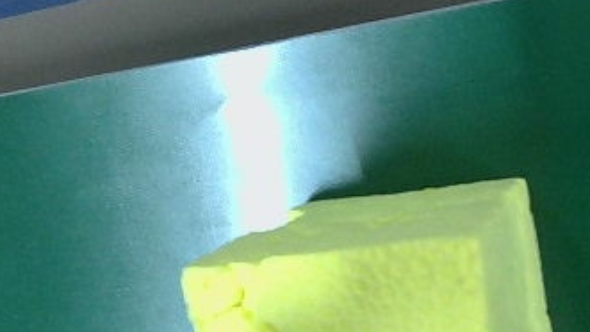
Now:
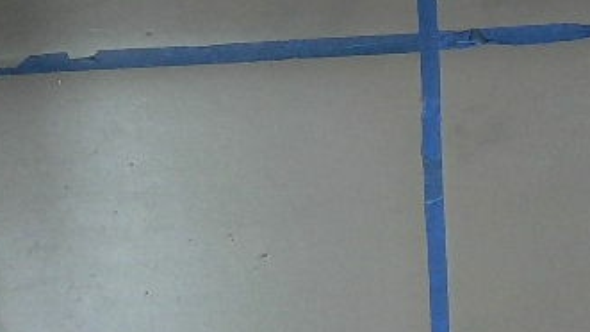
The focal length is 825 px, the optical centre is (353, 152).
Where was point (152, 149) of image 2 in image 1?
out of view
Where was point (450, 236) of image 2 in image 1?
out of view
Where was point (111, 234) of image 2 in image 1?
out of view
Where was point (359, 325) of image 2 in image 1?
out of view
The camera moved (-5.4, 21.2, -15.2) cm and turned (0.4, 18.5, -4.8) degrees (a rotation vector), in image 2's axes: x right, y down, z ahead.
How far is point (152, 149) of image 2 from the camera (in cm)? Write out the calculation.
Same point in image 1: out of view, so can't triangulate
Estimated depth: about 44.3 cm
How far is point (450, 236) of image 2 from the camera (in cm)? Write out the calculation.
Same point in image 1: out of view, so can't triangulate
Estimated depth: about 44.6 cm
